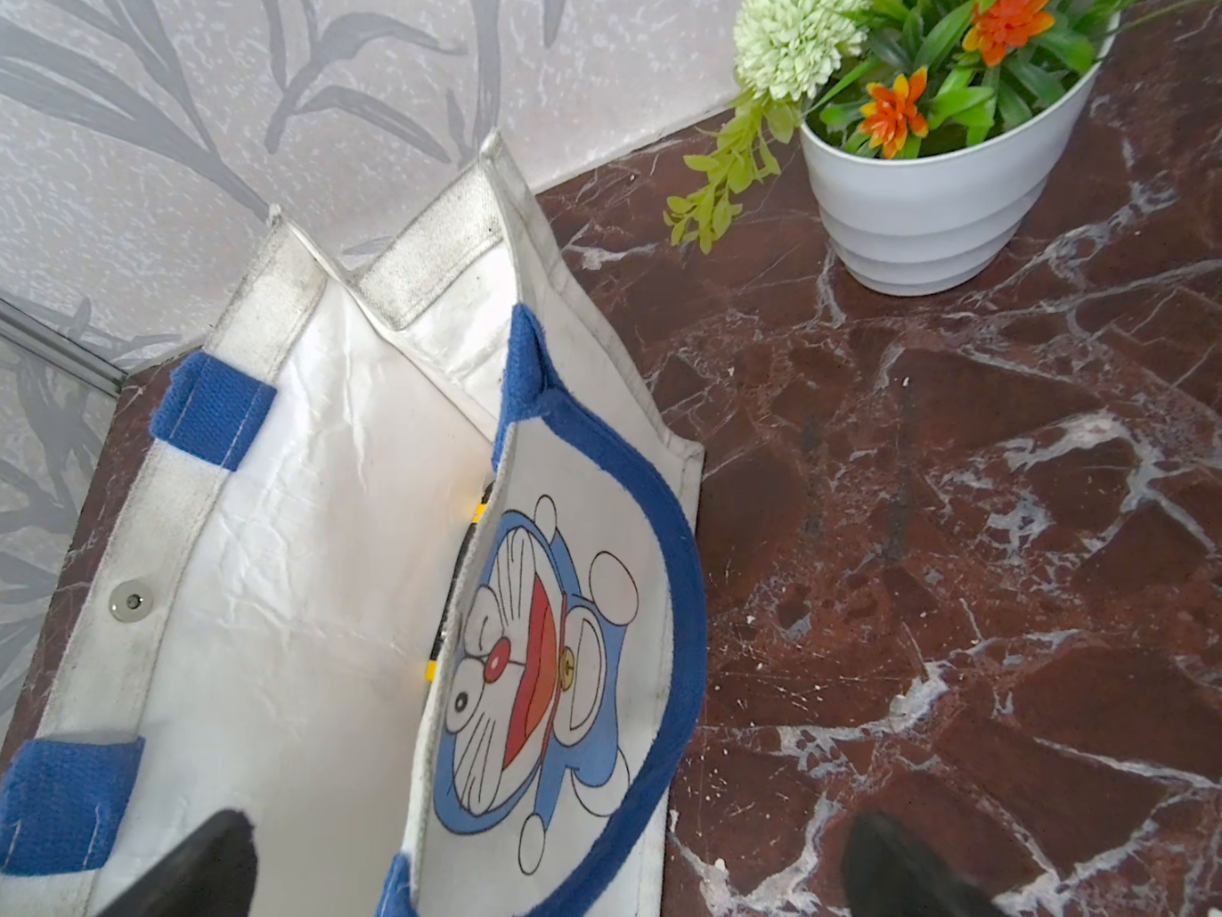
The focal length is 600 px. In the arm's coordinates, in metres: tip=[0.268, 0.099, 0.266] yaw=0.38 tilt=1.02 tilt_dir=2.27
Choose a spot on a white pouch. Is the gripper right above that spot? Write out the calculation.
White pouch: at (281, 605)
Spot straight below the gripper: (776, 834)
Offset right in the image ≈ -0.188 m
Offset up in the image ≈ 0.089 m
Image right, in the arm's axes = (cos(yaw), sin(yaw)) = (cos(0.38), sin(0.38)) = (0.929, 0.371)
Image up, in the arm's axes = (-sin(yaw), cos(yaw)) = (-0.371, 0.929)
Move = offset right × image right + offset up × image up = -0.188 × (0.929, 0.371) + 0.089 × (-0.371, 0.929) = (-0.208, 0.013) m
New position = tip + move = (0.268, 0.099) + (-0.208, 0.013) = (0.060, 0.112) m
Length of the move = √((-0.208)² + 0.013²) = 0.208 m
Lined up (within 0.02 m)? 0.208 ≥ 0.02, so no
